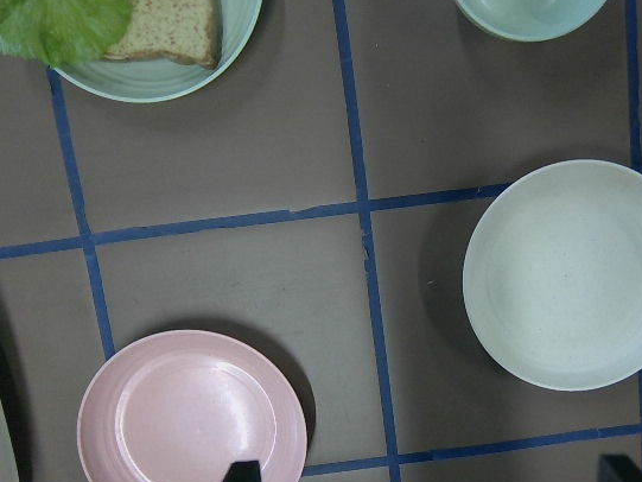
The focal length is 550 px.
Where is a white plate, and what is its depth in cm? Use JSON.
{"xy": [578, 261], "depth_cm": 49.1}
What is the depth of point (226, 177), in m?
0.476
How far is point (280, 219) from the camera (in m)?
0.483
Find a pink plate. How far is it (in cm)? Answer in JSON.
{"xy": [188, 401], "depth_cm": 50.4}
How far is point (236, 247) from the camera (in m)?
0.487
